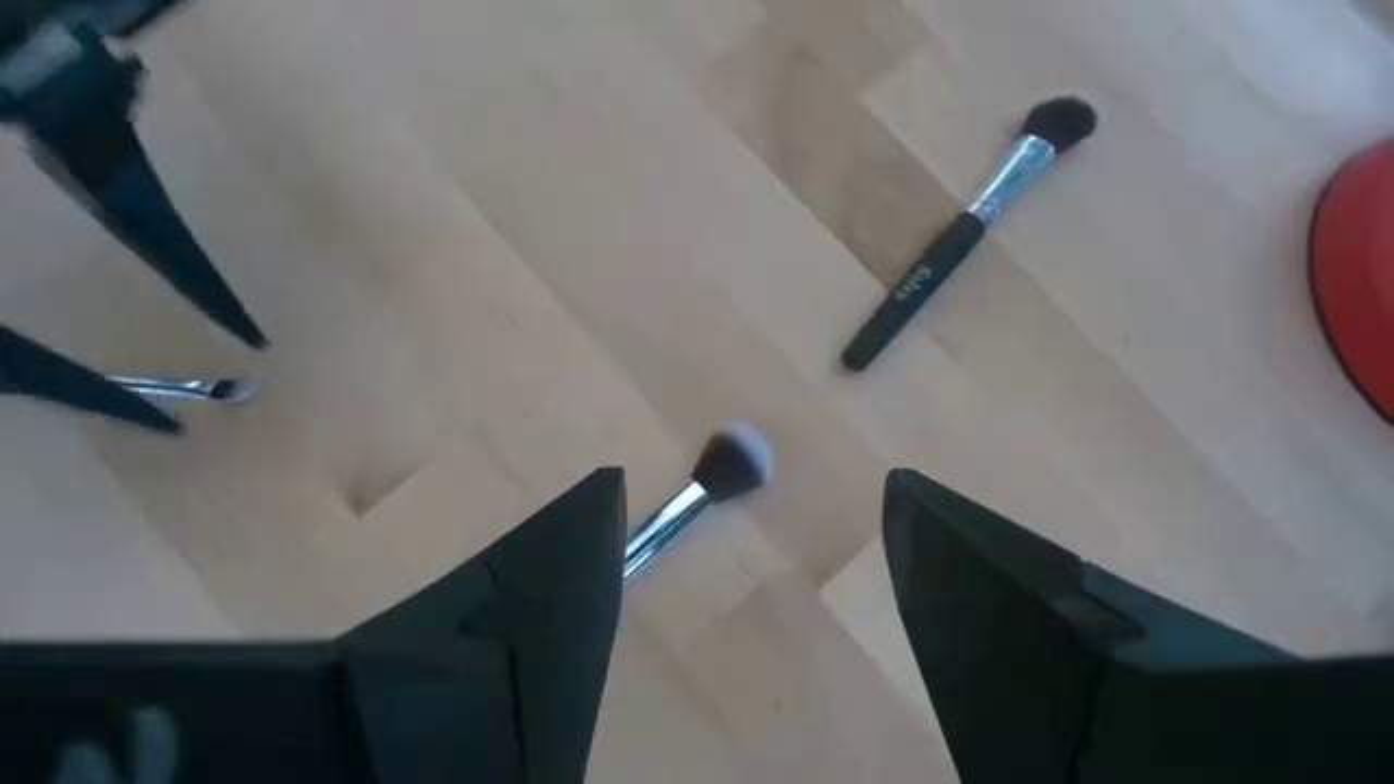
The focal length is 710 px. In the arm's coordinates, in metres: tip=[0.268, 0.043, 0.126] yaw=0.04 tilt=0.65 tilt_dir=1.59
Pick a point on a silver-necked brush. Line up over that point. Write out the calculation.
Silver-necked brush: at (702, 491)
Where the gripper would land: (720, 561)
Gap right in the picture ~ -0.006 m
Gap up in the picture ~ 0.022 m
Picture right, in the arm's axes = (cos(yaw), sin(yaw)) = (cos(0.04), sin(0.04)) = (0.999, 0.040)
Picture up, in the arm's axes = (-sin(yaw), cos(yaw)) = (-0.040, 0.999)
Move = gap right * picture right + gap up * picture up = -0.006 * (0.999, 0.040) + 0.022 * (-0.040, 0.999) = (-0.007, 0.022) m
New position = tip + move = (0.268, 0.043) + (-0.007, 0.022) = (0.261, 0.065) m
Distance to move = sqrt((-0.007)**2 + 0.022**2) = 0.023 m
Lined up before moving (within 0.02 m)? 0.023 >= 0.02, so no
